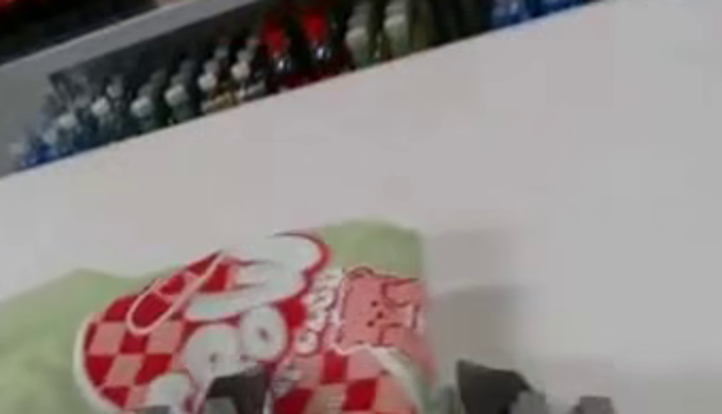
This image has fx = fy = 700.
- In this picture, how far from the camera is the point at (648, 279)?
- 9.7in.
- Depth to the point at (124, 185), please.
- 18.1in.
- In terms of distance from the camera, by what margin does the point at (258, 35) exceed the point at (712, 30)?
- 40.2in.
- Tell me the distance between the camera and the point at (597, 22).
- 16.2in.
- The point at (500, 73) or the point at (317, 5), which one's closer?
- The point at (500, 73).
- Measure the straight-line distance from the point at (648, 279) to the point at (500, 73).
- 7.4in.
